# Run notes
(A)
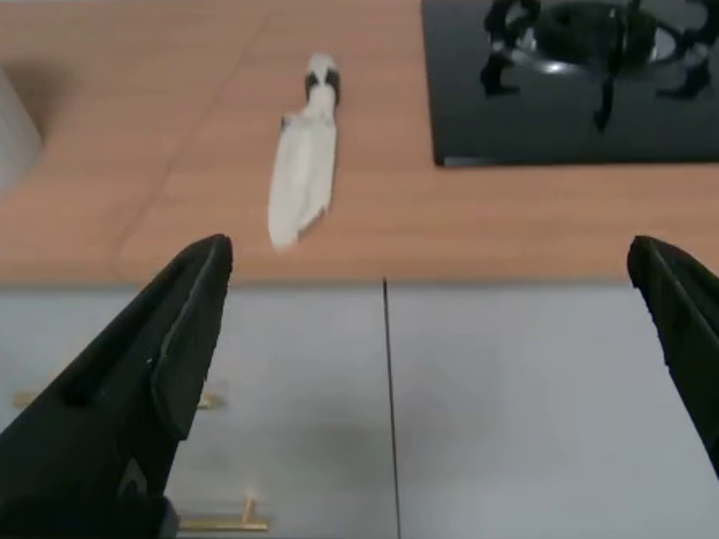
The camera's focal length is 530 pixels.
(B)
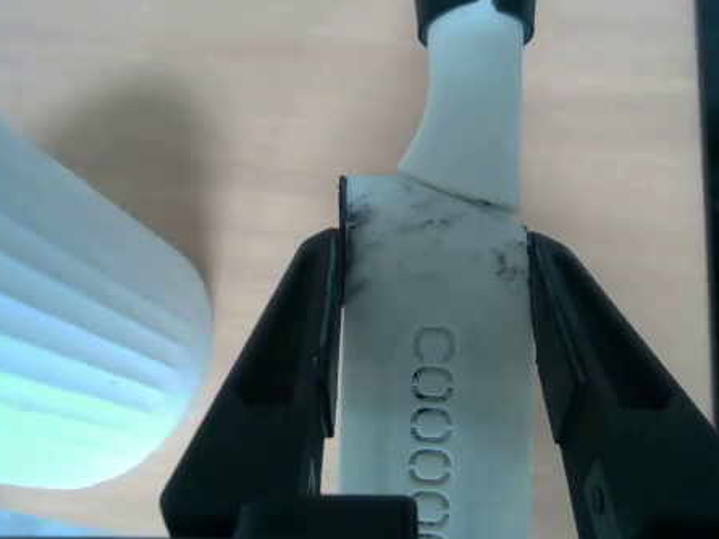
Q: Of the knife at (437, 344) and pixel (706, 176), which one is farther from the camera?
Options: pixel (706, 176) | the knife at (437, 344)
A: pixel (706, 176)
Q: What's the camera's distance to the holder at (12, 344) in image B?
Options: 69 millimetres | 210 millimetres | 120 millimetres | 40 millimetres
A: 210 millimetres
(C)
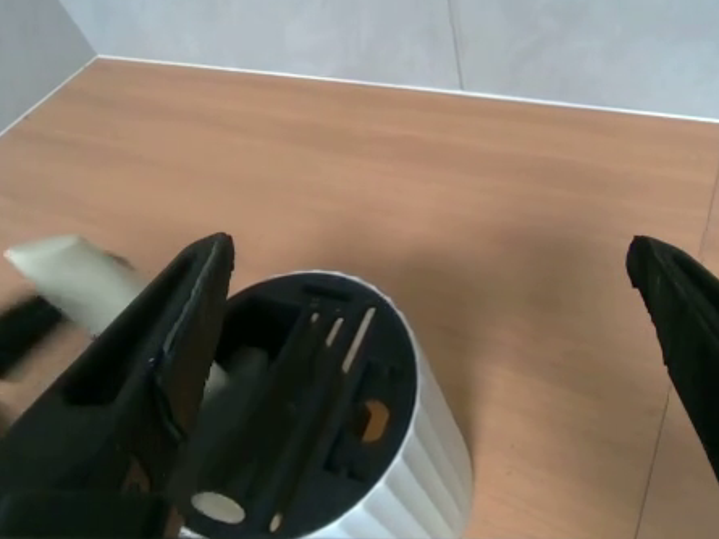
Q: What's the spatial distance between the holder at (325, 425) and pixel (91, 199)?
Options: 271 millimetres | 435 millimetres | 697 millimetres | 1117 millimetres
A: 697 millimetres
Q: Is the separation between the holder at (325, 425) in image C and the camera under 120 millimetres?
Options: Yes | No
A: No
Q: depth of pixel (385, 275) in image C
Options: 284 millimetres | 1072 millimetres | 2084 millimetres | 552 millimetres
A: 552 millimetres
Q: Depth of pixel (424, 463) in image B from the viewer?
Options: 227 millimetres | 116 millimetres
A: 116 millimetres
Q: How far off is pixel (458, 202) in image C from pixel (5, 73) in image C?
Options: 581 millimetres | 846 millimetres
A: 846 millimetres
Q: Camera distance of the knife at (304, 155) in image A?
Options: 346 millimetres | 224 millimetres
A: 346 millimetres
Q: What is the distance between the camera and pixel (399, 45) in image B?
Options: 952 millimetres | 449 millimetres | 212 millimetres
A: 449 millimetres
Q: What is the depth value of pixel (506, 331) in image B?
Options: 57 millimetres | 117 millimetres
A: 117 millimetres
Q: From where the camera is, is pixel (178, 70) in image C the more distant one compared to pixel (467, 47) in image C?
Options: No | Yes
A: Yes
